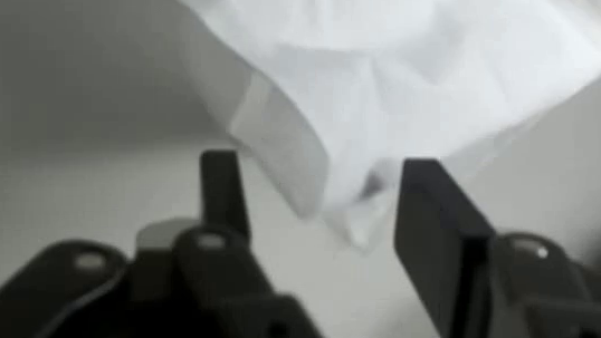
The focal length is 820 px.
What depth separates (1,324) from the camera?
10.1 cm

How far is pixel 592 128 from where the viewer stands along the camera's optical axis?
33.0cm

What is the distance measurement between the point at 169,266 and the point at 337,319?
0.762 ft

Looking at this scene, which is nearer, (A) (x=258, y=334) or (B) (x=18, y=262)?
(A) (x=258, y=334)

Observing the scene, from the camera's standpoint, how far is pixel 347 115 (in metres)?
0.191

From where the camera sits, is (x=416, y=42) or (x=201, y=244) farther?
(x=416, y=42)

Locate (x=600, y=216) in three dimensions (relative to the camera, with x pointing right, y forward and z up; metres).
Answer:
(0.119, 0.355, -0.019)

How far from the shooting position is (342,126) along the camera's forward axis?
19.1 cm

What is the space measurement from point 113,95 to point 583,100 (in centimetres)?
17.4

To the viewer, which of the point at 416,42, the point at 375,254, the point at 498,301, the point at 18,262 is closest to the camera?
the point at 498,301

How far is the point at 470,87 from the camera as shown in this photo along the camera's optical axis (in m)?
0.206

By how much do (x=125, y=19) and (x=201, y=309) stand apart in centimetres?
17.3

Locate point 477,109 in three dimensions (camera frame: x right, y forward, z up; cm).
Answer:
(4.2, 20.7, 1.5)

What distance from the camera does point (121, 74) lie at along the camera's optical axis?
10.56 inches

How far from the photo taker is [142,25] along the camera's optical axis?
26.1 cm

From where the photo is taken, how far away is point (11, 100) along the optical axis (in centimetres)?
26.2

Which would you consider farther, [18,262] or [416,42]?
[18,262]

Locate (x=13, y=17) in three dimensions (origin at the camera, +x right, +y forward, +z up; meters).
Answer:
(-0.091, 0.249, 0.048)

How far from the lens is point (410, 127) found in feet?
0.654

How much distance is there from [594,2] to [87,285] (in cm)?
23.8

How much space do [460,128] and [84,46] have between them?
12.5cm

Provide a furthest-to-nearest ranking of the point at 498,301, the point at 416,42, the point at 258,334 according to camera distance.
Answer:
the point at 416,42 → the point at 498,301 → the point at 258,334

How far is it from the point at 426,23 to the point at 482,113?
0.026 m
